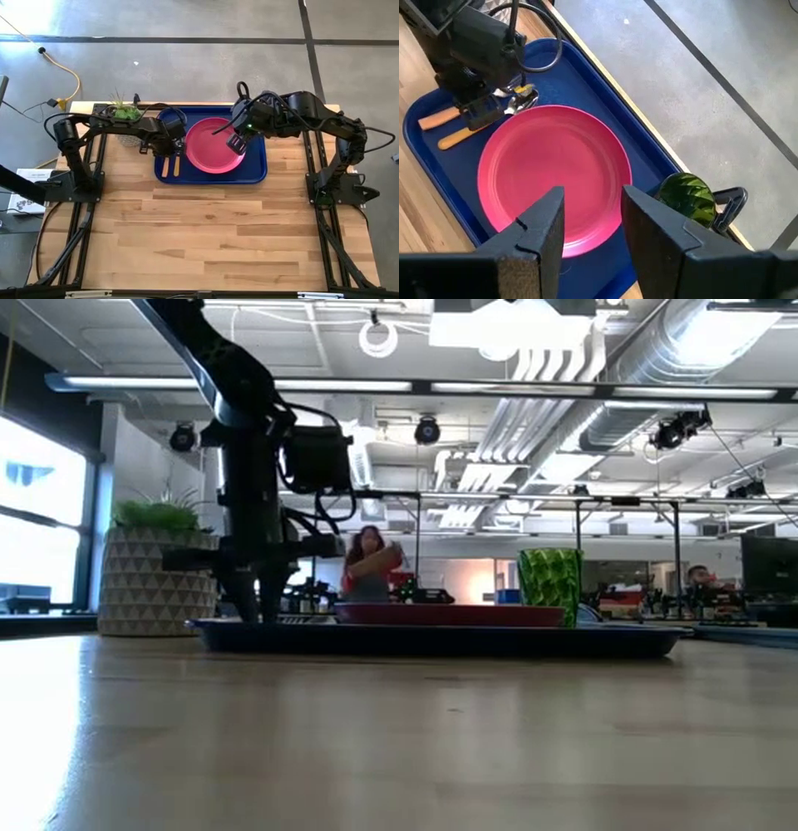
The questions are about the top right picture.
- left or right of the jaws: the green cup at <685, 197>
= right
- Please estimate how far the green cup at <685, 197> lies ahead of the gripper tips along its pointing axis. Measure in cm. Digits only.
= 25.5
